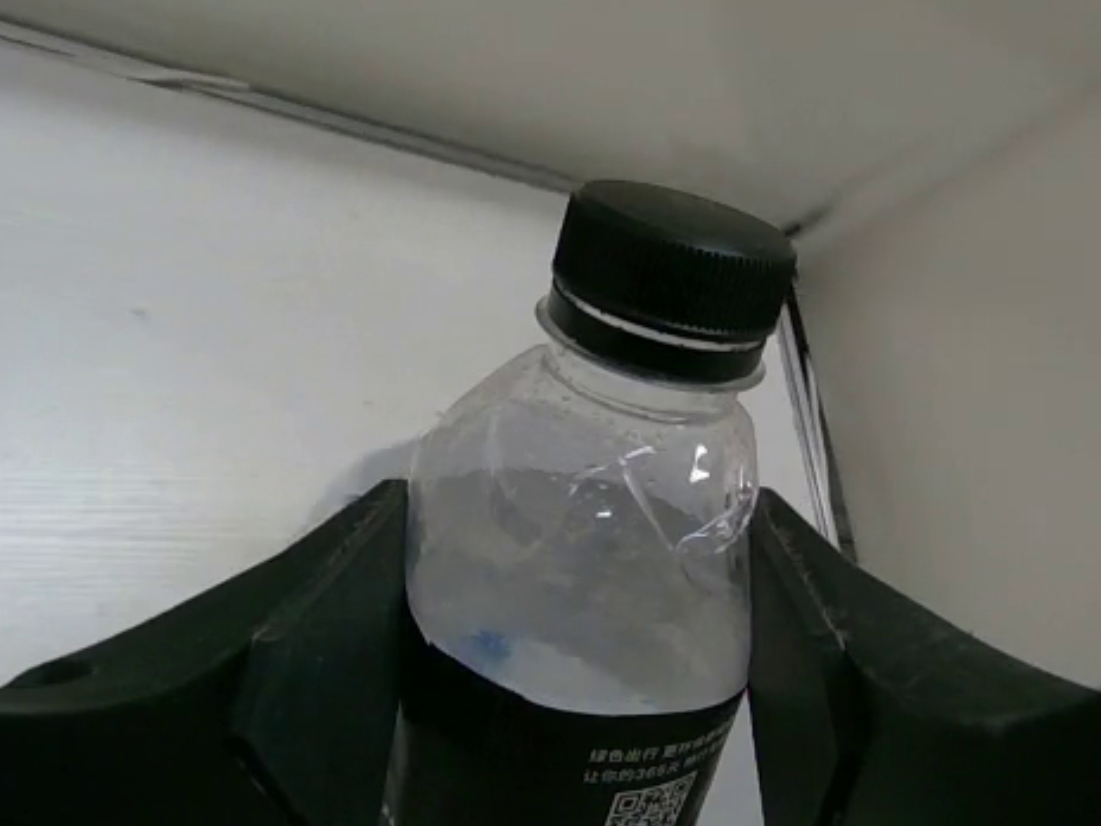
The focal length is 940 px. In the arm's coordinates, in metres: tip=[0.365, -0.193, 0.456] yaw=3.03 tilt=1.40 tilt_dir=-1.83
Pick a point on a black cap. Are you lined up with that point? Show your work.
Black cap: at (672, 283)
Where the gripper would land, going straight down: (577, 505)
Offset right in the image: about -0.018 m, after correcting for the viewing angle (in raw pixels, the point is right of the landing spot)
Offset up in the image: about 0.013 m
Image right, in the arm's axes = (cos(yaw), sin(yaw)) = (cos(3.03), sin(3.03)) = (-0.994, 0.111)
Image up, in the arm's axes = (-sin(yaw), cos(yaw)) = (-0.111, -0.994)
Move = offset right * image right + offset up * image up = -0.018 * (-0.994, 0.111) + 0.013 * (-0.111, -0.994) = (0.016, -0.015) m
Goal = tip + move = (0.365, -0.193) + (0.016, -0.015) = (0.381, -0.208) m
Distance to move = sqrt(0.016^2 + (-0.015)^2) = 0.022 m
Lined up (within 0.02 m)? 0.022 >= 0.02, so no
